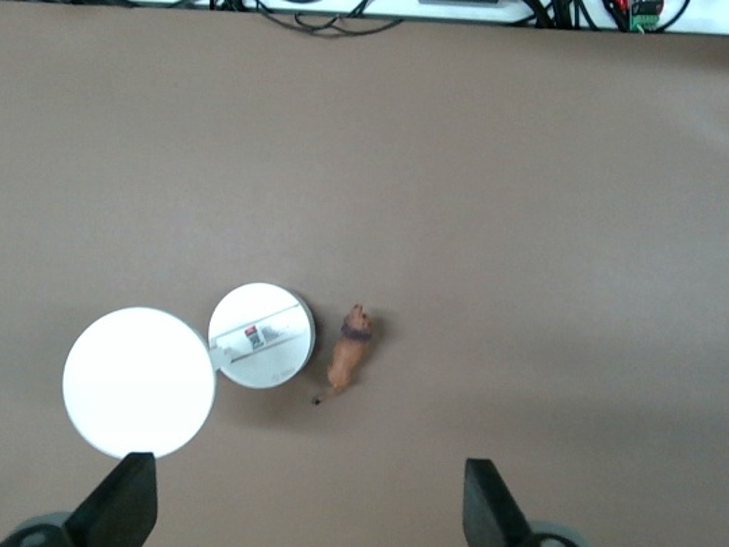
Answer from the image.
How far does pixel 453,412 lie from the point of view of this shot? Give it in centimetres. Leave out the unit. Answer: 60.4
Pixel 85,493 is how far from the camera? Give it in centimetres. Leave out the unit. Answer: 62.4
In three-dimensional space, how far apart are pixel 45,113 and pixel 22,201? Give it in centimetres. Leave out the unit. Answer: 11.4
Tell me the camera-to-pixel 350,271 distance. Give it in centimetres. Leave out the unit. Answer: 61.6
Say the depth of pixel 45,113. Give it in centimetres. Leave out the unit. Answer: 64.2
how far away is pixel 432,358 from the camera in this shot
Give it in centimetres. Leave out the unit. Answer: 60.7
